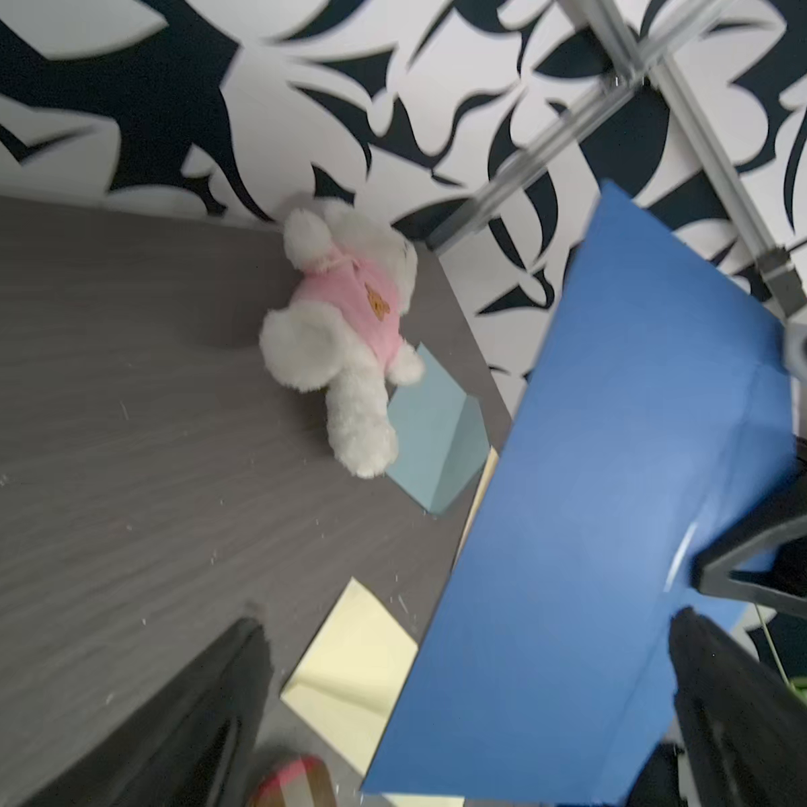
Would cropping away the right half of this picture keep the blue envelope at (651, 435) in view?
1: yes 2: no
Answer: 2
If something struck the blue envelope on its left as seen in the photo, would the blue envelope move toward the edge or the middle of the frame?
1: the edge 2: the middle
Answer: 1
